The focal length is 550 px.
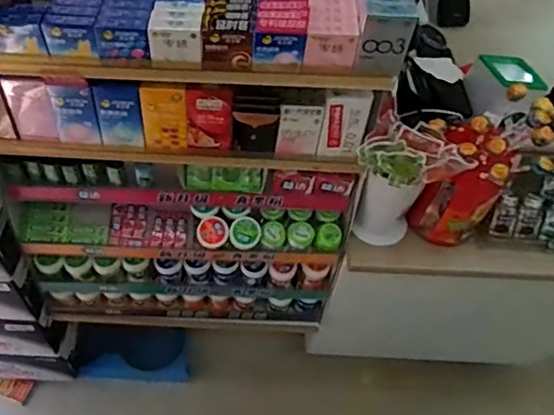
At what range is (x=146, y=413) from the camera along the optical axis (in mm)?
1448

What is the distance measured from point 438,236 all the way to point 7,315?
857 millimetres

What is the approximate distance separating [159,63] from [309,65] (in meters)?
0.19

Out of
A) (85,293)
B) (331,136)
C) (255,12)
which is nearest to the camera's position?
(255,12)

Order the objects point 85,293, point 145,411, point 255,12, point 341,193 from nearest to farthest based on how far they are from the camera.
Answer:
point 255,12 → point 341,193 → point 85,293 → point 145,411

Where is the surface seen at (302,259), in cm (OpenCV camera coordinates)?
(4.7, 9.8, 106.3)

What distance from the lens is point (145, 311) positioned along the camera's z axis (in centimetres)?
120.6

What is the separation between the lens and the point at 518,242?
1.01m

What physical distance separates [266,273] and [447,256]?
339 mm

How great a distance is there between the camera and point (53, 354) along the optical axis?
4.227ft

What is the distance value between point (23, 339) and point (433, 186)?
3.065ft

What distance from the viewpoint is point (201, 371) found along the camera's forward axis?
1.50m

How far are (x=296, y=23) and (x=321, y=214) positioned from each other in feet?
1.44

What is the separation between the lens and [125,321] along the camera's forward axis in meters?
1.25

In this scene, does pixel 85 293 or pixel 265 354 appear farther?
pixel 265 354

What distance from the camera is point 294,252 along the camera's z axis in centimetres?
102.2

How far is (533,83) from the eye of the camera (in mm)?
952

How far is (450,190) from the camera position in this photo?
3.047 ft

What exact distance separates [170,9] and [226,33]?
8.4 centimetres

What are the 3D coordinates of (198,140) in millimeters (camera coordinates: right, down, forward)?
(-118, -101, 814)

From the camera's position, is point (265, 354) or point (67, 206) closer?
point (67, 206)

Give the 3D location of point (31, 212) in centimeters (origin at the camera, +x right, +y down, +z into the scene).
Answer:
(-45.4, 0.9, 99.1)

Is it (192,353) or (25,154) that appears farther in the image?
(192,353)
